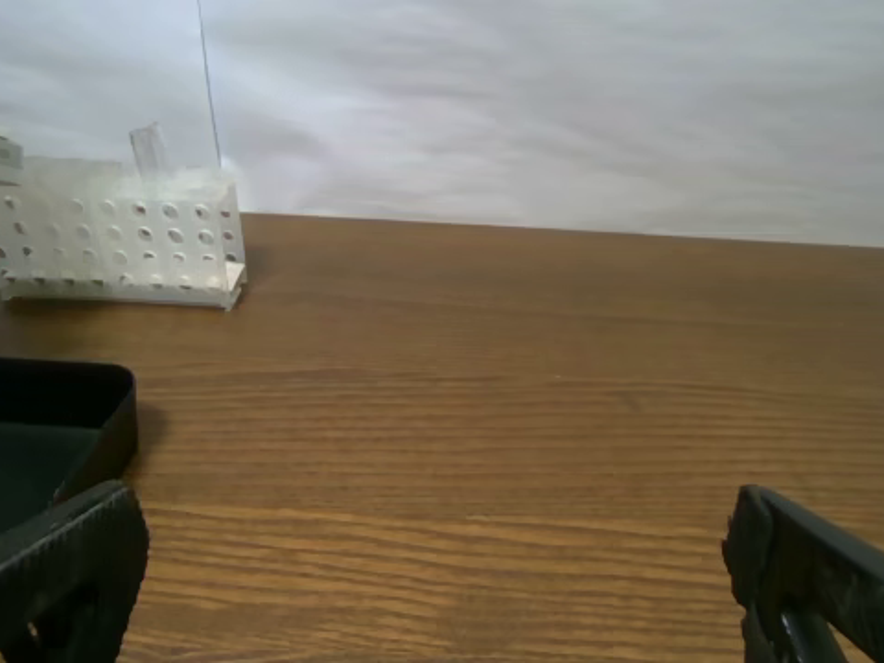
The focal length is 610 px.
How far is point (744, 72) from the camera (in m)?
0.535
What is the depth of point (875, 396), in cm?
41.5
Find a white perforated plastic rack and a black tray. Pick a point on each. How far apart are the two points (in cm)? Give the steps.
White perforated plastic rack: pixel (94, 232), depth: about 43.5 cm
Black tray: pixel (13, 433), depth: about 33.8 cm
Difference across the image: about 13.1 cm
Depth difference = 43.5 - 33.8 = 9.7 cm
Straight-line distance = sqrt(difference across the image^2 + depth difference^2) = sqrt(13.1^2 + 9.7^2) = 16.3 cm
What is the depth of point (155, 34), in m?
0.534
